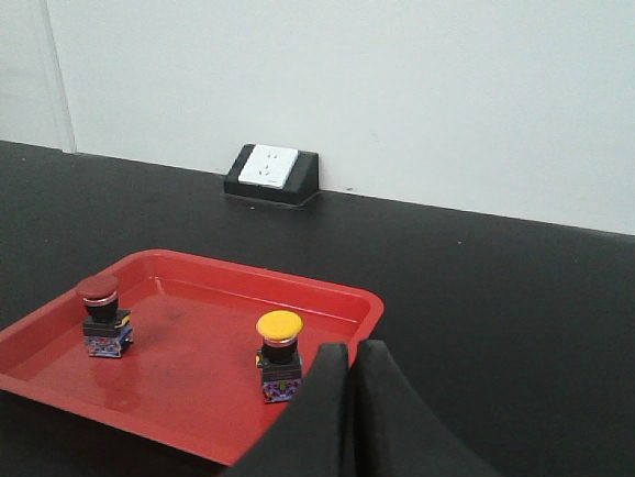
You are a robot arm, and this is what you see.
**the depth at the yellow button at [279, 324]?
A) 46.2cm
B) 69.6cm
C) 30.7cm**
A)

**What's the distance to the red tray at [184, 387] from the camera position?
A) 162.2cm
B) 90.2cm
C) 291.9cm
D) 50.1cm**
D)

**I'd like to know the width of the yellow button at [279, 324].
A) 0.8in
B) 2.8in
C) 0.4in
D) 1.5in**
D)

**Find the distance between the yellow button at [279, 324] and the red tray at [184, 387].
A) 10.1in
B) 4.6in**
B)

